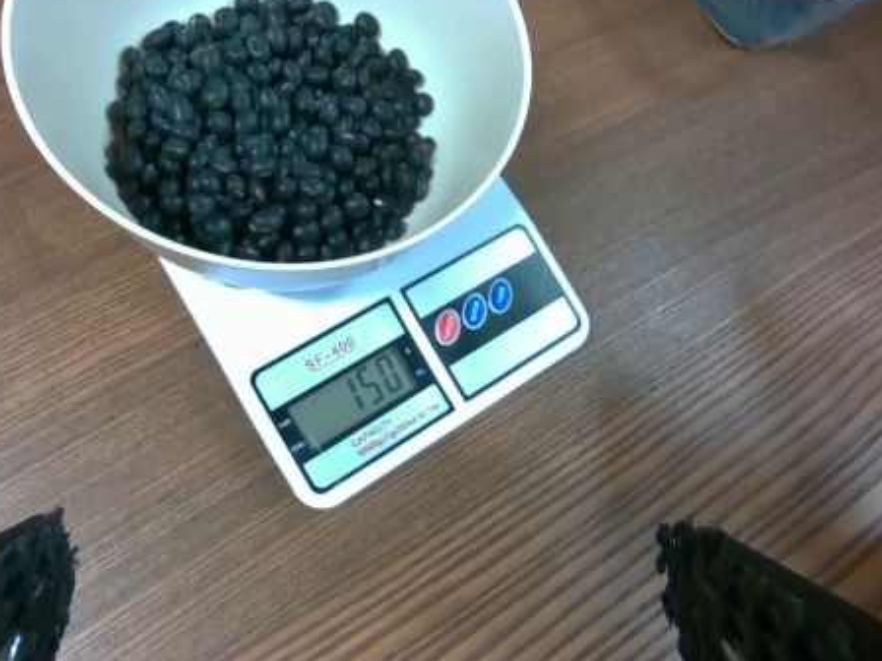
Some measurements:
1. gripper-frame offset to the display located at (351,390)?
13 mm left, 66 mm down, 153 mm forward.
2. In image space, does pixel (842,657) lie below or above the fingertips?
Below.
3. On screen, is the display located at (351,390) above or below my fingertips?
Above.
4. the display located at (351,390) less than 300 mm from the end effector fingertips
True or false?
True.
